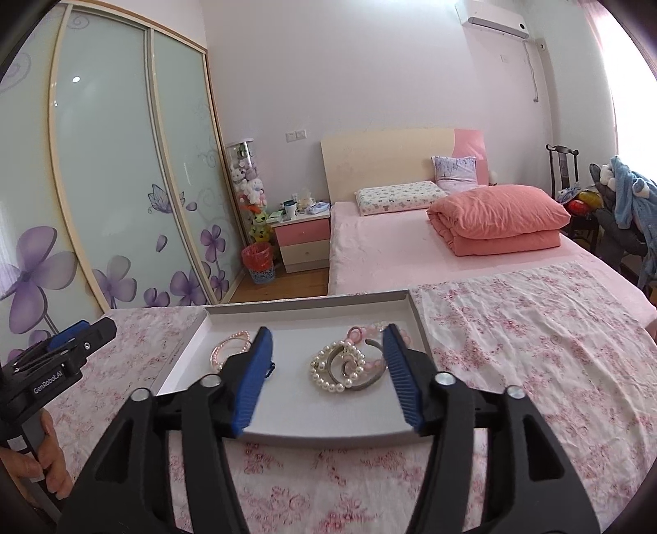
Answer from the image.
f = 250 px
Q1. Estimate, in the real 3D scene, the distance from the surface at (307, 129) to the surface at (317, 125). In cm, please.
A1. ~9.0 centimetres

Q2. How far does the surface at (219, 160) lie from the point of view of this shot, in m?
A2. 1.969 metres, roughly.

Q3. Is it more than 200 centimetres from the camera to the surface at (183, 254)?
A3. no

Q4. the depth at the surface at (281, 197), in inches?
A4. It's 86.8 inches away.

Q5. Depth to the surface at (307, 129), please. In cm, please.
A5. It's about 193.0 centimetres away.

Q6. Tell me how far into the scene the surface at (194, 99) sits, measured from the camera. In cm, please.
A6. Around 149.4 centimetres.

